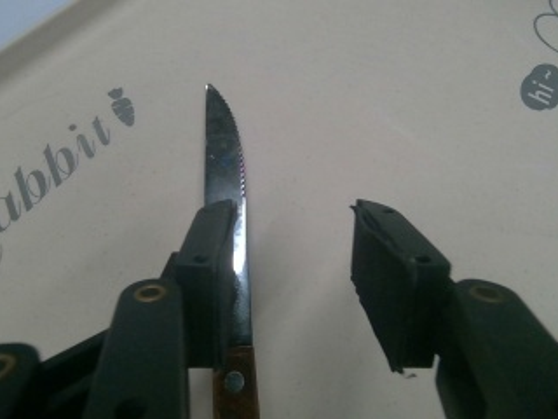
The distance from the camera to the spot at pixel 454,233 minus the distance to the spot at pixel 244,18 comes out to -2.9 cm.
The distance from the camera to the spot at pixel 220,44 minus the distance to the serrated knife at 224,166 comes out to 2.3 cm.
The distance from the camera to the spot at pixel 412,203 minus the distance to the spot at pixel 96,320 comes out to 3.2 cm.
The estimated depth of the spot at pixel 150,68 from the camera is 16.2 cm.
